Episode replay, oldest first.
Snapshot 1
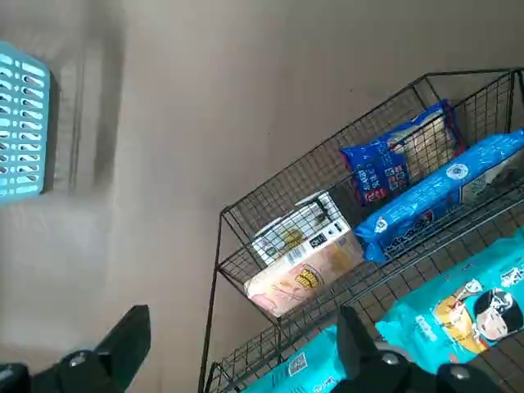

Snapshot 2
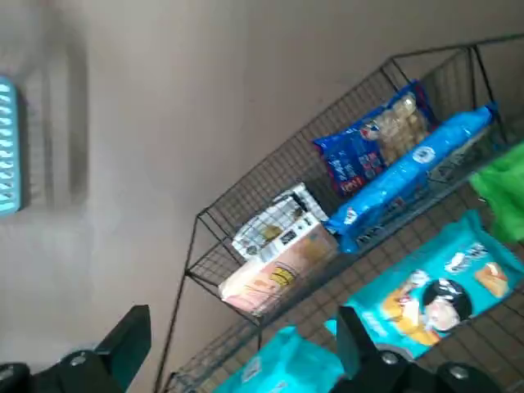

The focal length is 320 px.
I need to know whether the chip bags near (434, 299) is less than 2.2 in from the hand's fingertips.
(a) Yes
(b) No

(b) No

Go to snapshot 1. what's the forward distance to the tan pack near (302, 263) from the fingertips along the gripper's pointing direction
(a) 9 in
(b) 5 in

(a) 9 in

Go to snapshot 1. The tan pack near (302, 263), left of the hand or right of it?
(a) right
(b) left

(a) right

